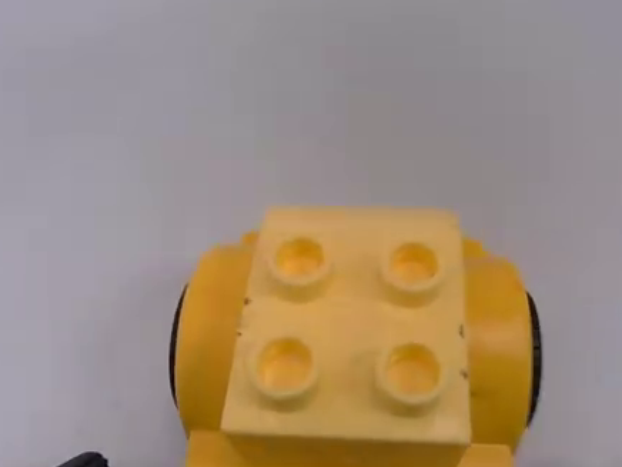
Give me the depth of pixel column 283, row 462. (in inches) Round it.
~3 in
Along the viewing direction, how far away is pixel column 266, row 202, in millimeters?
~144 mm
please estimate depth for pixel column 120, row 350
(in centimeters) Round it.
~12 cm
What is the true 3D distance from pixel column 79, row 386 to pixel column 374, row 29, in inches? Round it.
~5 in
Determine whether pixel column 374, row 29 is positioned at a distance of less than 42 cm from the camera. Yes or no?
yes
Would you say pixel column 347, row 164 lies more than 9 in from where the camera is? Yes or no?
no
